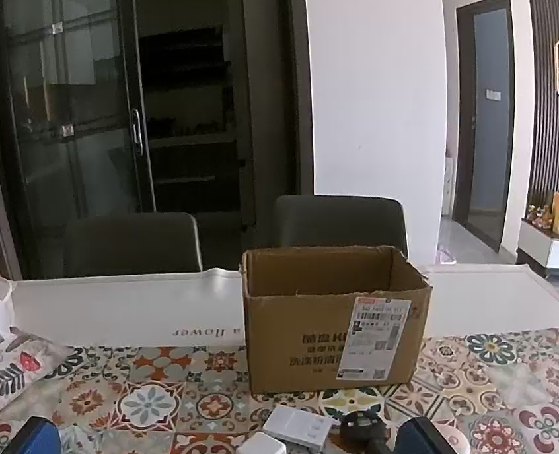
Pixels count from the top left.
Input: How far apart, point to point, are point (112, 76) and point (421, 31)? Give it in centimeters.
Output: I get 135.6 centimeters.
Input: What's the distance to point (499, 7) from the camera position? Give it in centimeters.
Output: Somewhere near 269.0 centimeters.
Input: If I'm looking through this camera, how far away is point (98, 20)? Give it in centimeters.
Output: About 154.7 centimeters.
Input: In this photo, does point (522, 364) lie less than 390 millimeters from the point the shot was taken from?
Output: no
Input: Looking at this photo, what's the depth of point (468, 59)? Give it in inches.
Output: The camera is 135.7 inches from point (468, 59).
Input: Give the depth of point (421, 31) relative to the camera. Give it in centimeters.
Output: It's about 154.7 centimeters away.
